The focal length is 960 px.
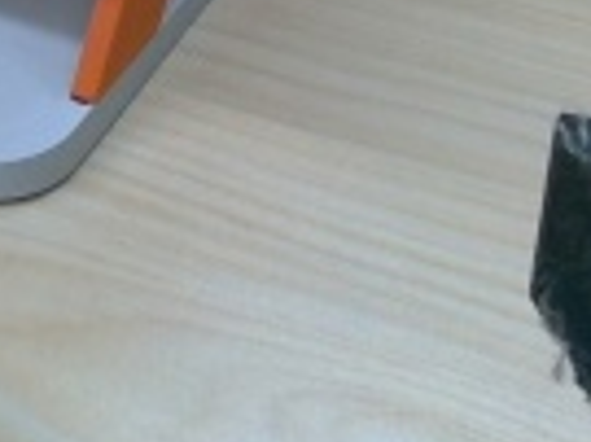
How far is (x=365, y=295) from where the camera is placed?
0.22 metres

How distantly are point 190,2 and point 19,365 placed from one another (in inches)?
4.92

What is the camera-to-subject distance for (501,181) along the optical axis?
0.816ft

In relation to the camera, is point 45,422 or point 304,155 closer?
point 45,422

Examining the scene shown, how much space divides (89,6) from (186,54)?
0.03 meters

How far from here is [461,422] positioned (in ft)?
0.66

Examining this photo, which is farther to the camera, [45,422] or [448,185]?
[448,185]

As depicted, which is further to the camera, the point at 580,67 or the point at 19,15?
the point at 580,67

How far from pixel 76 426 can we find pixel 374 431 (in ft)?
0.19

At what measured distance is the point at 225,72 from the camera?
0.874 ft

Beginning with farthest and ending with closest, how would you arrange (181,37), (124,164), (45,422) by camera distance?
(181,37), (124,164), (45,422)

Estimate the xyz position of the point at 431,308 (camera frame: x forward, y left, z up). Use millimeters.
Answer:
(219, -28, -18)

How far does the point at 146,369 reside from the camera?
19.8cm

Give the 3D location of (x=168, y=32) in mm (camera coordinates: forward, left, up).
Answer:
(263, 36, 53)

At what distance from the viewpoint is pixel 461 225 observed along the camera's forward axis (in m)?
0.24

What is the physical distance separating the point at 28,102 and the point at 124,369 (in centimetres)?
7.5

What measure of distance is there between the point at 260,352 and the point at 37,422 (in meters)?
0.05

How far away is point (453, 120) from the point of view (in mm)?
263

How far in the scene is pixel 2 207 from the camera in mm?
221

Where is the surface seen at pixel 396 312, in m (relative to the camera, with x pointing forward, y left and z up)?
(0.217, -0.021, -0.019)

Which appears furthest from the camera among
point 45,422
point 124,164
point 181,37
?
point 181,37

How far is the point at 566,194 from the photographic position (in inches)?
3.79

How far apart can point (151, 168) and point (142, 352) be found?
55 millimetres
